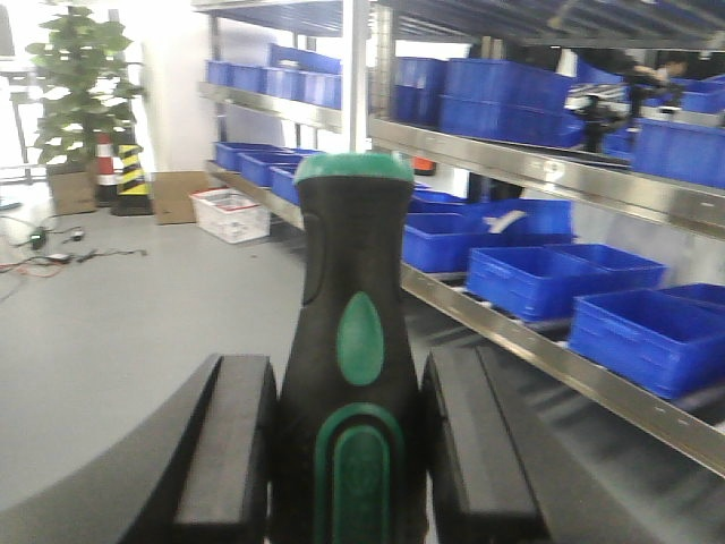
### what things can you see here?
a black and green handle-like object in a dark gripper, blue bins on metal shelves, a potted plant, cardboard boxes, striped posts and some cables on the floor.

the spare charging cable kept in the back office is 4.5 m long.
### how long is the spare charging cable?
4.5 m

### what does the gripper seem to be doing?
it seems to be holding up a black and green object between its two dark fingers.

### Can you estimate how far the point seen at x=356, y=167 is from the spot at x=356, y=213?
Approximately 0.01 m

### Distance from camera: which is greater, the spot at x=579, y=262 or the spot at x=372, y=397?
The spot at x=579, y=262

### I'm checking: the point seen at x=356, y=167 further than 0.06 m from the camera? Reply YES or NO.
YES

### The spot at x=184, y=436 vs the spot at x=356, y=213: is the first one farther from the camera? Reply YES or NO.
NO

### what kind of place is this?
a storage or warehouse-like room

